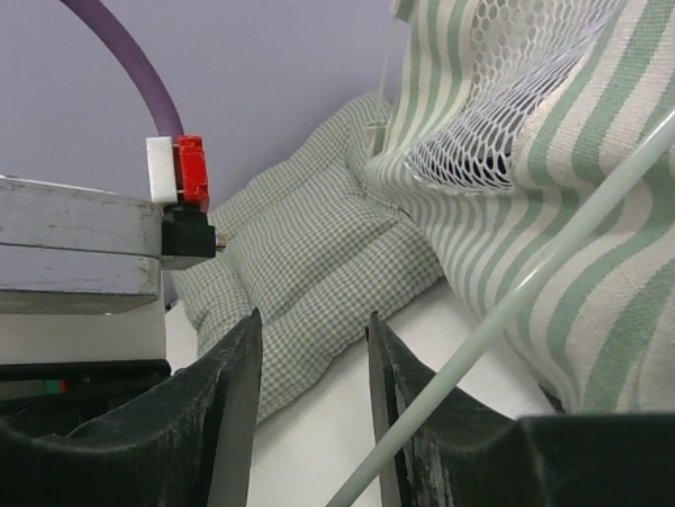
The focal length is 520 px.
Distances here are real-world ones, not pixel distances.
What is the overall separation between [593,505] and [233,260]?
0.60 metres

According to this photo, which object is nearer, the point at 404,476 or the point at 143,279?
the point at 404,476

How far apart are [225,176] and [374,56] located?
0.27 metres

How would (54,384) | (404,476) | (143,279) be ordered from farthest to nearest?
(54,384)
(143,279)
(404,476)

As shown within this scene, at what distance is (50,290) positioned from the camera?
0.340 feet

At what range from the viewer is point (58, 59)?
1.866 feet

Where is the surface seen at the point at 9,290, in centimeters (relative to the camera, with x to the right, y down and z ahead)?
(-6.5, 0.7, 10.0)

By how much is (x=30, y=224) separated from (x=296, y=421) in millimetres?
407

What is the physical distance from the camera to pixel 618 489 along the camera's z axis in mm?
31

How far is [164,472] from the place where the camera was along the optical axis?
0.07m

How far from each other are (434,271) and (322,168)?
0.831 feet

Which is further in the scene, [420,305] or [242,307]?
[242,307]

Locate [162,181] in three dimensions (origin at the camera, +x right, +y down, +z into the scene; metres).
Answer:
(-0.041, -0.017, 0.122)

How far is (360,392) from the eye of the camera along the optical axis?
1.505ft

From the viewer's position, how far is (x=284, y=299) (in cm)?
52.4

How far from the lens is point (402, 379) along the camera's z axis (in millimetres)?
99

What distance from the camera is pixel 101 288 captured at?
0.11 meters
